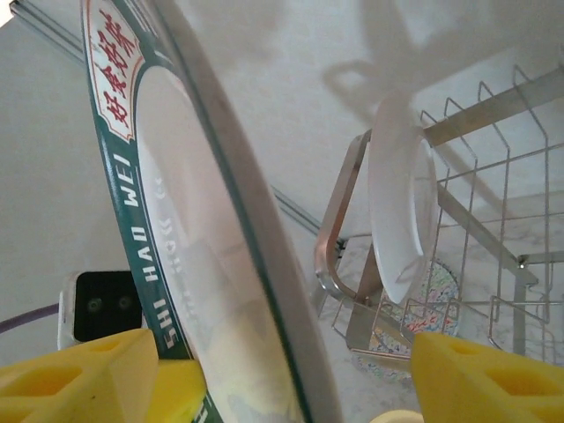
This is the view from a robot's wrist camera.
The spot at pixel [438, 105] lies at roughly 483 millimeters from the camera.
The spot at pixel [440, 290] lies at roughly 652 millimeters from the camera.
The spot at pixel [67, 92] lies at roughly 734 millimeters from the camera.
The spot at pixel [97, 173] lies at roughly 743 millimeters from the camera.
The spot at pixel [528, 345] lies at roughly 507 millimeters from the camera.
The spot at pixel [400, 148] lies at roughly 252 millimeters from the camera.
